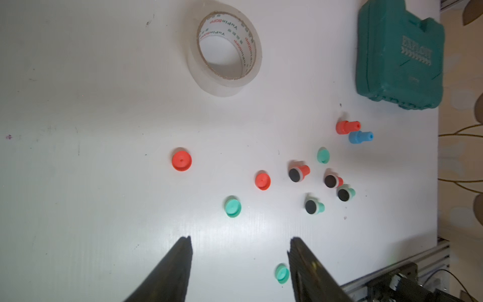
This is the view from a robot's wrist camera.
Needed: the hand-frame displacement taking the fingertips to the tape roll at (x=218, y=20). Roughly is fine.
Estimate: 29 millimetres left, 132 millimetres up and 211 millimetres forward.
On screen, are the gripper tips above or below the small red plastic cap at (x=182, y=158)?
In the shot, the gripper tips are below the small red plastic cap at (x=182, y=158).
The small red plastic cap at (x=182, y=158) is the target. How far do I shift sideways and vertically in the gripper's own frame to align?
To center the small red plastic cap at (x=182, y=158) on the tool axis, the gripper moves 83 millimetres left and 28 millimetres down.
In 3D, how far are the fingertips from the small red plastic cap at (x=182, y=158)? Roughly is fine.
roughly 168 millimetres
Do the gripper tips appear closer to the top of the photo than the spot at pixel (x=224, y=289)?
Yes.
